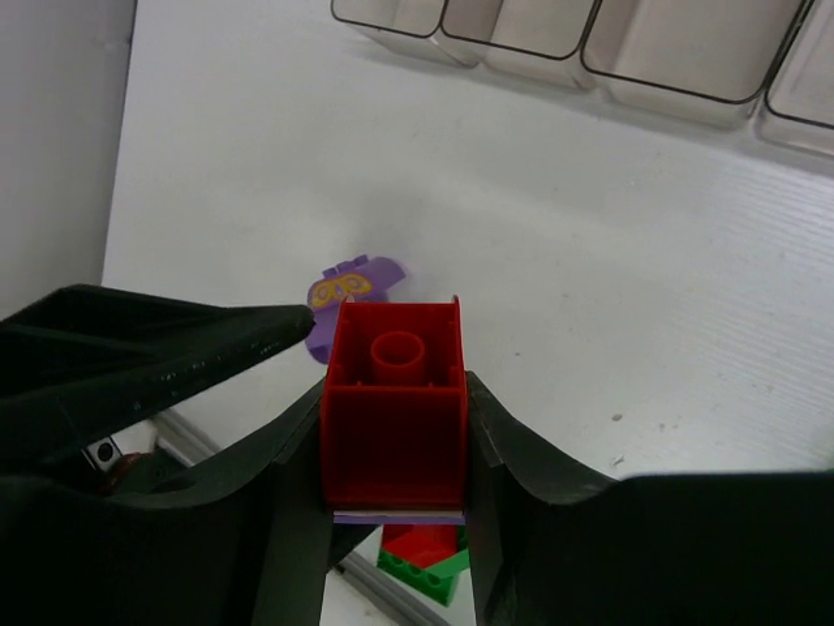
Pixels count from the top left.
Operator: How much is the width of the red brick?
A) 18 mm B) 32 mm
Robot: B
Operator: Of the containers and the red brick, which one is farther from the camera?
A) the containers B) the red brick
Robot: A
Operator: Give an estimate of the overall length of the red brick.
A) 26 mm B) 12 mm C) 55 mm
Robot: C
